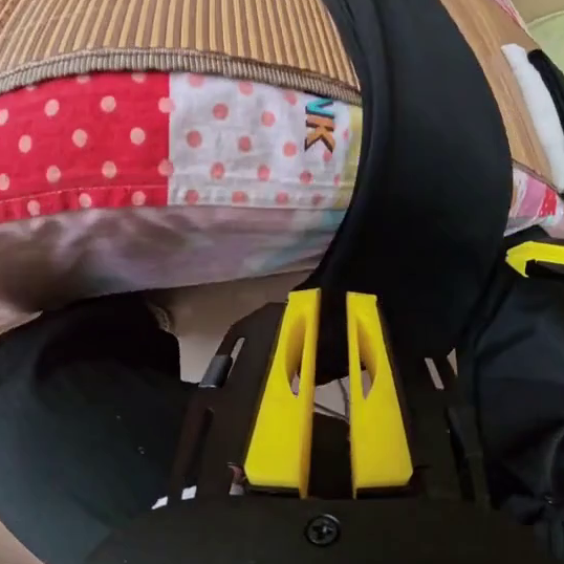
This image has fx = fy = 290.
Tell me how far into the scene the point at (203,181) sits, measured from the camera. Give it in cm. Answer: 18.6 cm.
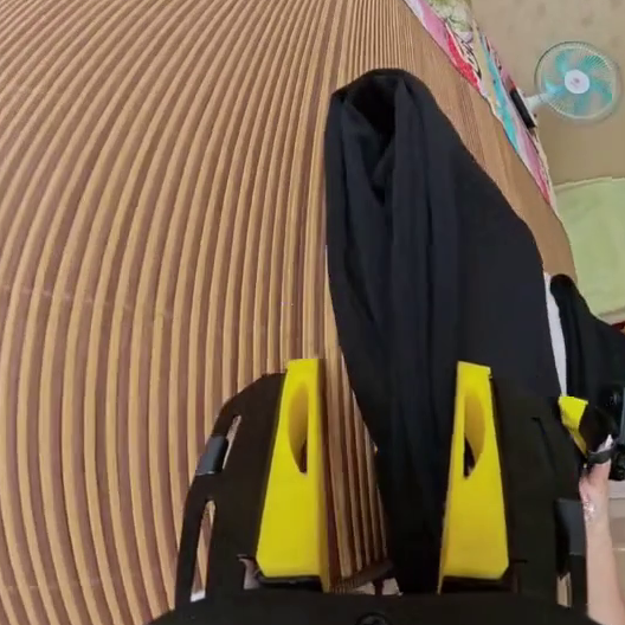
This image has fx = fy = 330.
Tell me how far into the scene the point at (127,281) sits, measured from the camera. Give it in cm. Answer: 13.1 cm.
